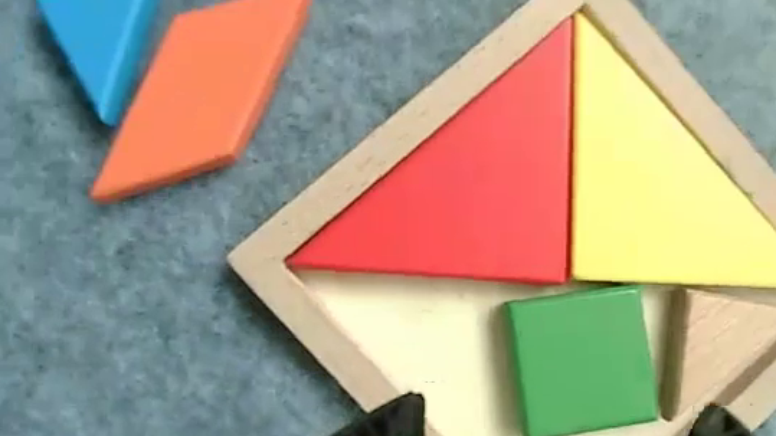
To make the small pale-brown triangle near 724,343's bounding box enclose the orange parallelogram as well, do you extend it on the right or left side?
left
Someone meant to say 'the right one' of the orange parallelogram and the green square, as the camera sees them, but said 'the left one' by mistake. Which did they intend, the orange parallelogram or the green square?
the green square
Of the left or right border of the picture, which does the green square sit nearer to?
right
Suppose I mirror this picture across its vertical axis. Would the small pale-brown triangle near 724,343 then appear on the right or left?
left
